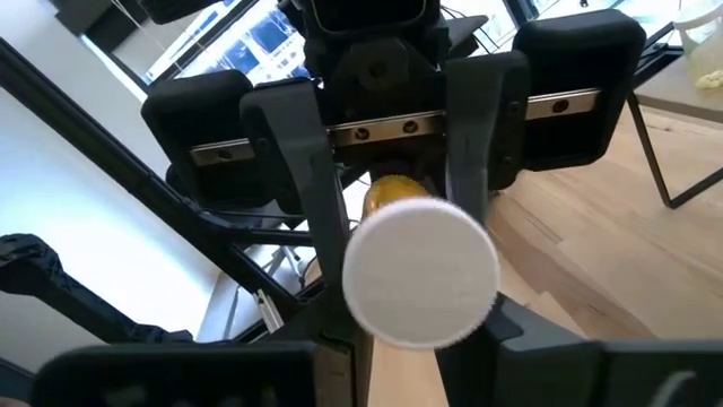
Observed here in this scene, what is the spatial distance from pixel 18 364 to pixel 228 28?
269.1 centimetres

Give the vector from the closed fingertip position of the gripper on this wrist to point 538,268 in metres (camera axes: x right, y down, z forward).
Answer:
(0.192, 0.059, 0.324)

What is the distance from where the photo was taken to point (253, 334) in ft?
2.367

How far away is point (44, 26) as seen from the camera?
2774 millimetres

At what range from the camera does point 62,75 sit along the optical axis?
2.841 meters

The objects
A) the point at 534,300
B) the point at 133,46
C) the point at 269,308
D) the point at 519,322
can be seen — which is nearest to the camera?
the point at 519,322

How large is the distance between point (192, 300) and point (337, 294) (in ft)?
11.643

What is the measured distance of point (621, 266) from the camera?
37.3 centimetres

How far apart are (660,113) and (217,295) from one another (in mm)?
3464

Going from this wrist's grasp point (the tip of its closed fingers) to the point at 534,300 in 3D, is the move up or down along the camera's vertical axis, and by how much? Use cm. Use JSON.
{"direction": "down", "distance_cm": 8.9}

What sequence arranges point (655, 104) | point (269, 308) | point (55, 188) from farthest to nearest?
1. point (55, 188)
2. point (269, 308)
3. point (655, 104)

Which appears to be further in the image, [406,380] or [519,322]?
[406,380]

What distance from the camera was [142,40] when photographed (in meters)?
3.046

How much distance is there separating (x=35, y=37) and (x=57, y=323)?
2174 millimetres

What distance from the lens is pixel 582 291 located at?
380mm

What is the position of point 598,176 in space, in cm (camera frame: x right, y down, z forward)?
(30.4, -3.5, 48.0)

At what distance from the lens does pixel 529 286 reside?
0.423 m

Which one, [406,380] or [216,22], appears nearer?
[406,380]

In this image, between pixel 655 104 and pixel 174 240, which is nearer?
pixel 655 104

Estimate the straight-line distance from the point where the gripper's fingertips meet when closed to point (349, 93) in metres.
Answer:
0.071

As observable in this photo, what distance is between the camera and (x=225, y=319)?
283.4 centimetres

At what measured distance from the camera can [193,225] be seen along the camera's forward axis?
0.555 metres

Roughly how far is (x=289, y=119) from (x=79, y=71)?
372.4 centimetres

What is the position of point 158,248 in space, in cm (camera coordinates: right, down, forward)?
(-182.3, 38.7, 315.0)

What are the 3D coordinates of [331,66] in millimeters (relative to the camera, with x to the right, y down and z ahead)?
(-14, -53, 141)

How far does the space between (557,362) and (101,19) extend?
3.917 m

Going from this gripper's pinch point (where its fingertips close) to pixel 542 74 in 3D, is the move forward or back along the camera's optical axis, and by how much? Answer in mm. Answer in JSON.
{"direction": "forward", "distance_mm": 28}
